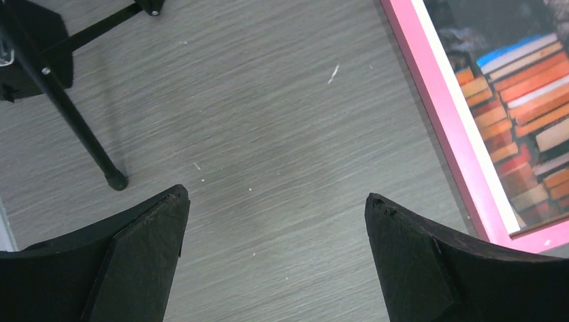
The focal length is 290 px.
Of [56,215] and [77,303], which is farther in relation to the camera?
[56,215]

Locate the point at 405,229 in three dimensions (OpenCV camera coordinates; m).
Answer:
(0.042, 0.024, 0.103)

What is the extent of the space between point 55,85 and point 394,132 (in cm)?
31.5

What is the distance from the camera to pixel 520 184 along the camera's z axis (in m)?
0.306

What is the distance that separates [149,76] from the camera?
345 mm

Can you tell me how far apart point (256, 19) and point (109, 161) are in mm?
224

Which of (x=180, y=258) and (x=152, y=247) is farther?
(x=180, y=258)

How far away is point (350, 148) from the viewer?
32.7cm

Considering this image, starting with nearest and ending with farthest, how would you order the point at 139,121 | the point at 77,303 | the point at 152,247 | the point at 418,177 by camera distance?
the point at 77,303 < the point at 152,247 < the point at 418,177 < the point at 139,121

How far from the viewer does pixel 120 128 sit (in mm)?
346

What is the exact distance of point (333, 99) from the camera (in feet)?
1.080

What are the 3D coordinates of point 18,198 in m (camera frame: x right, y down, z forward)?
(-0.324, 0.046, 0.353)

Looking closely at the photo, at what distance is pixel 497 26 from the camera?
31.1cm

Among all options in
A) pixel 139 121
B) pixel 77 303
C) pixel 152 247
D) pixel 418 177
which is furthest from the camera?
pixel 139 121

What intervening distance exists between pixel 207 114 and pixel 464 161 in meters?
0.285

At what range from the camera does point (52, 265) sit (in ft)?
0.198

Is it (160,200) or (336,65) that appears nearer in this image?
(160,200)

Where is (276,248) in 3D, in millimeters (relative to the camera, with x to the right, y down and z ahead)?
(-9, 99, 330)

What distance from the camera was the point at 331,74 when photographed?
33.0 cm

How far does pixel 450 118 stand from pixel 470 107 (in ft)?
0.081

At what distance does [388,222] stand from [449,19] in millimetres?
297

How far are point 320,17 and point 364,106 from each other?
4.44 inches

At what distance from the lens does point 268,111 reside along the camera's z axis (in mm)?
334
